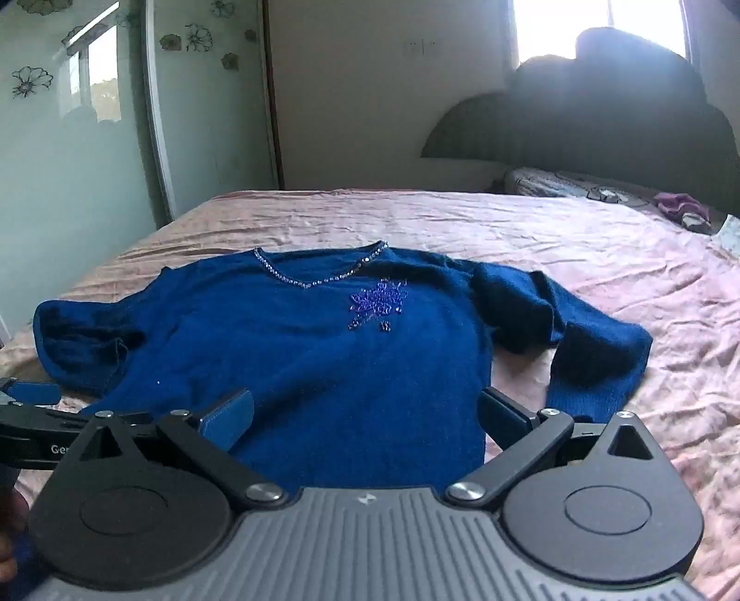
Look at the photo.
### Give me the depth of the spot at pixel (470, 156). I need it in cm.
Approx. 138.1 centimeters.

### Give me the depth of the spot at pixel (633, 120). I need it in cm.
Approx. 103.1 centimeters.

### Give me the depth of the spot at pixel (492, 297). I need it in cm.
Approx. 33.1 centimeters.

